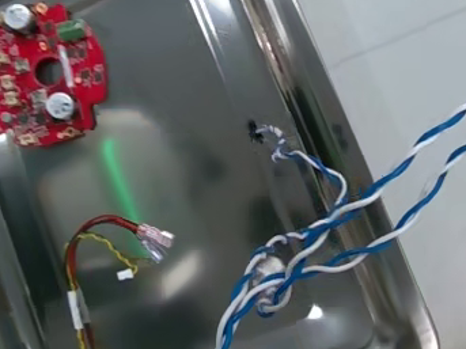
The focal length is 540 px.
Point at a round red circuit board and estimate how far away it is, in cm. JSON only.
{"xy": [7, 80], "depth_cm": 34.1}
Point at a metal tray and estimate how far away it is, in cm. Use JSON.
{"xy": [193, 16], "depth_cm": 34.2}
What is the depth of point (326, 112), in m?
0.30
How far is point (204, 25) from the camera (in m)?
0.34
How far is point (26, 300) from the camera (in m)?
0.35
